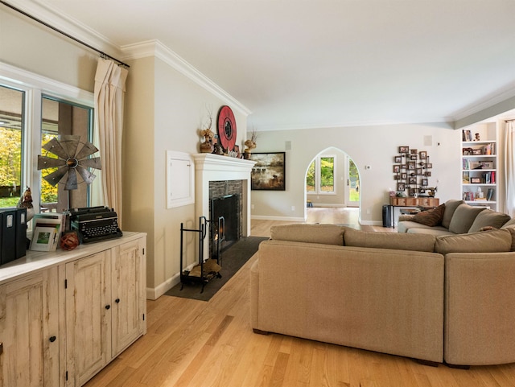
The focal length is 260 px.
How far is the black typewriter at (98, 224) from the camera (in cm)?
187.9
